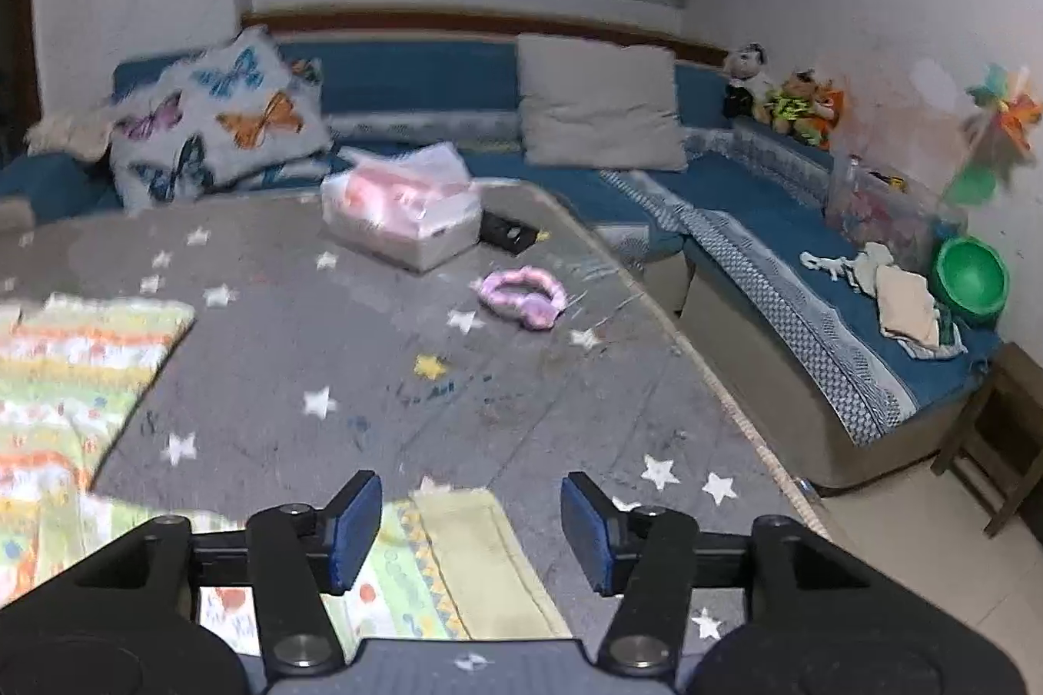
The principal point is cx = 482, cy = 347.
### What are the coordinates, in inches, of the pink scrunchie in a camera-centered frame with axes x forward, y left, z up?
(16.5, -1.8, 1.4)

